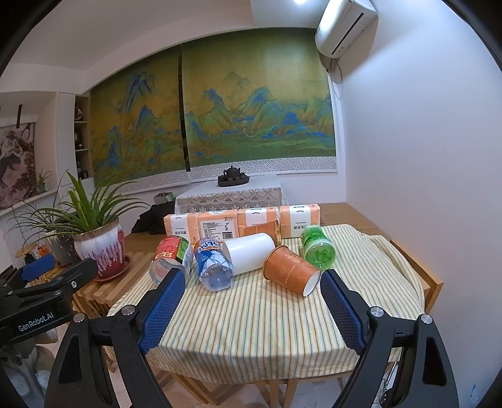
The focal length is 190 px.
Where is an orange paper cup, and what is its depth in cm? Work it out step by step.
Location: (285, 268)
Edges: (281, 285), (301, 257)
Apparent size = √((301 - 281)² + (285 - 257)²) = 34 px
Actual size ≈ 5.8 cm
Distance from the camera = focal length × actual size / apparent size = 190 × 5.8 / 34 = 32.4 cm
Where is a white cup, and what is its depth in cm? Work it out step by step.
Location: (248, 252)
Edges: (245, 236), (255, 269)
Apparent size = √((255 - 245)² + (269 - 236)²) = 34 px
Actual size ≈ 7.0 cm
Distance from the camera = focal length × actual size / apparent size = 190 × 7.0 / 34 = 39.1 cm
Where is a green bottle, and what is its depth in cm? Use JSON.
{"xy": [317, 251], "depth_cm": 36.0}
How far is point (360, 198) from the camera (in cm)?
148.6
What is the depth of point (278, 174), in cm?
182.2
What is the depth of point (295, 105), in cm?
158.6
